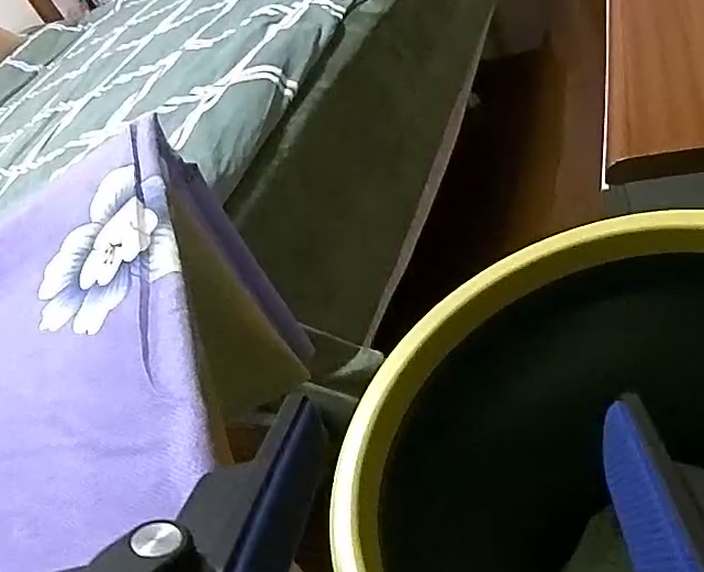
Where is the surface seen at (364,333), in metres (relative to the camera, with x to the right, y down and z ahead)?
(0.017, 0.069, 0.992)

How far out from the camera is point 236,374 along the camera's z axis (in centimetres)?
64.9

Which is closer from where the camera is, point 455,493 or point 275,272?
point 455,493

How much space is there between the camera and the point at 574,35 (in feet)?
6.332

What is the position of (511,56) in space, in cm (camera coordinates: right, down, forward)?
(49.1, -72.6, 200.4)

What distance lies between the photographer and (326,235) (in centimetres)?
95.4

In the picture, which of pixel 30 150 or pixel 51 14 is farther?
pixel 51 14

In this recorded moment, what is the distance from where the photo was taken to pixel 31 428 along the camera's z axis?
29.4 centimetres

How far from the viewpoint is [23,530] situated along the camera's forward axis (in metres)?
0.246

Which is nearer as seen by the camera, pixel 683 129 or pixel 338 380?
pixel 683 129

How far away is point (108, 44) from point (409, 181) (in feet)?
4.349

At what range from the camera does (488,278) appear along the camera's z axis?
296 millimetres

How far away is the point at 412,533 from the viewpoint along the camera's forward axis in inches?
10.55

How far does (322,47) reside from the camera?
3.459 ft

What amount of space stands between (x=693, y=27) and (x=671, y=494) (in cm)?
67.0

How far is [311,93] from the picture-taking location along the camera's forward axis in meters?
0.976

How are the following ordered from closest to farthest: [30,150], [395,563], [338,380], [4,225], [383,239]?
[395,563] < [4,225] < [338,380] < [383,239] < [30,150]

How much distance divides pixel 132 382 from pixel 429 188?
100.0 centimetres

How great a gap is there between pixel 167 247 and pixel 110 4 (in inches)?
105.03

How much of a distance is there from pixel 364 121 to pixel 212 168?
13.17 inches

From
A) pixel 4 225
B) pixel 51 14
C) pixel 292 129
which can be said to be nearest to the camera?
pixel 4 225

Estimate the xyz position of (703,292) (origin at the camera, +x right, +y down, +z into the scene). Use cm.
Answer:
(15.5, 0.4, 27.2)

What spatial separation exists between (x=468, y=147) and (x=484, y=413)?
4.911 ft
